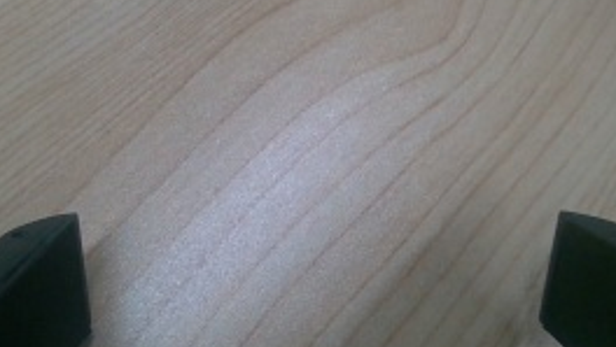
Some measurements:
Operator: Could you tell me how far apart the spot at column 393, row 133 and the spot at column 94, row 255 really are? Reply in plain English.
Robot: The spot at column 393, row 133 and the spot at column 94, row 255 are 7.1 centimeters apart.
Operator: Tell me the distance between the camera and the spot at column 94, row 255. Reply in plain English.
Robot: The spot at column 94, row 255 sits 9.9 centimeters from the camera.
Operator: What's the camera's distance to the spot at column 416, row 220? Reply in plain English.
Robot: Looking through the camera, the spot at column 416, row 220 is about 11.2 centimeters away.
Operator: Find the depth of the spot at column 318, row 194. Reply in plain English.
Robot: Along the camera's viewing axis, the spot at column 318, row 194 is 11.1 centimeters out.
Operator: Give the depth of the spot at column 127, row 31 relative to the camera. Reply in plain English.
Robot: From the lens, the spot at column 127, row 31 is about 12.0 centimeters away.
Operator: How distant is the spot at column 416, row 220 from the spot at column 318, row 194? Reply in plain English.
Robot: A straight line from the spot at column 318, row 194 to the spot at column 416, row 220 would be 2.2 centimeters long.
